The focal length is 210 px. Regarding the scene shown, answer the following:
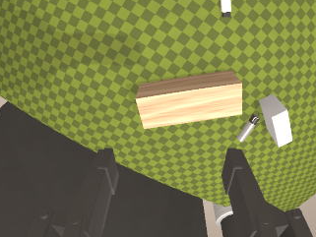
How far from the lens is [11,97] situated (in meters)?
0.310

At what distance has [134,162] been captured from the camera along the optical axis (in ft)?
1.231

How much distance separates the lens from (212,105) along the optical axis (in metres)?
0.253

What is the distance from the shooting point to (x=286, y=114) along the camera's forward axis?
0.250m

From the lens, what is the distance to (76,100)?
309mm

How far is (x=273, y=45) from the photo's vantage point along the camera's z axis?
0.249m

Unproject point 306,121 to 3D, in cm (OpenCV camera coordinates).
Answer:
(27.3, 0.7, 31.5)

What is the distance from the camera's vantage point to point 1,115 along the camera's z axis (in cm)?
61.2

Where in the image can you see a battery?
[248,127]

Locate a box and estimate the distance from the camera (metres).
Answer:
[277, 119], 0.255 metres

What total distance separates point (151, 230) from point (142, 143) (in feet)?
1.503

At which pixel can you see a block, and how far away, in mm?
(189, 98), 249 mm

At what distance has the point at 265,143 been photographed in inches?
13.56

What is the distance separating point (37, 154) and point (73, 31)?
0.521m

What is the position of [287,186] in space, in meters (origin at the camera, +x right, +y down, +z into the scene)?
(0.308, 0.167, 0.416)
